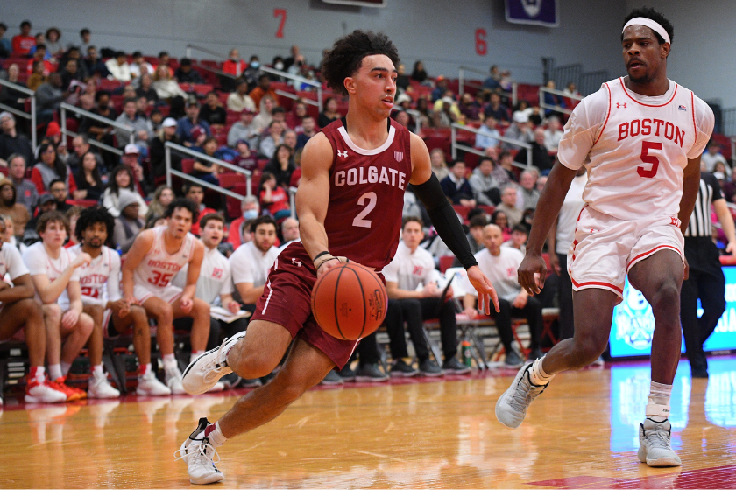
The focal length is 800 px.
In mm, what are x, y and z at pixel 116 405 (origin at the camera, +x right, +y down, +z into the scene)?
(-2011, 1288, 6449)

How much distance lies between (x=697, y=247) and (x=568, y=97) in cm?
1583

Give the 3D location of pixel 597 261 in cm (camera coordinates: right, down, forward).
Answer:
(108, 8, 380)

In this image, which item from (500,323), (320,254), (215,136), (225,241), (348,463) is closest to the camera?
(320,254)

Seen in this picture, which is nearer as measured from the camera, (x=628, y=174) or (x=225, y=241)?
(x=628, y=174)

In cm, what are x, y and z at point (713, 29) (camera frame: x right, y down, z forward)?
(964, -602, 2244)

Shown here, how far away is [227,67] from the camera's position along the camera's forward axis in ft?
60.8

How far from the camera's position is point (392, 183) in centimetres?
359

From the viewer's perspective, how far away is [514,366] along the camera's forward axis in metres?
8.70

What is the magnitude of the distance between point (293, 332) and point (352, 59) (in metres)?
1.30

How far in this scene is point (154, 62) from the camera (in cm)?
1811

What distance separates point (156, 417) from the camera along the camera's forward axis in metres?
5.62

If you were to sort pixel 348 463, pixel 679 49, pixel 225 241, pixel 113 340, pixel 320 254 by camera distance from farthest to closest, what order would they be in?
pixel 679 49 > pixel 225 241 > pixel 113 340 > pixel 348 463 > pixel 320 254

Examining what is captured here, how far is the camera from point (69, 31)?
60.4 ft

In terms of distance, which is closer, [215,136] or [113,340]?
[113,340]

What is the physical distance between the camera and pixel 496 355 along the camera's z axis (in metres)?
9.93

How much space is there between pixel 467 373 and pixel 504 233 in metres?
3.12

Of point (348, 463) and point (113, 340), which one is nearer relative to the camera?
point (348, 463)

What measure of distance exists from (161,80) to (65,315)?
989cm

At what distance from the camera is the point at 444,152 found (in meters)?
16.3

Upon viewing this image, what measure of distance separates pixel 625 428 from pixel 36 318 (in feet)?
15.5

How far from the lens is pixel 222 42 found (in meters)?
20.3

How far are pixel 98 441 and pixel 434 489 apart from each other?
2327 millimetres
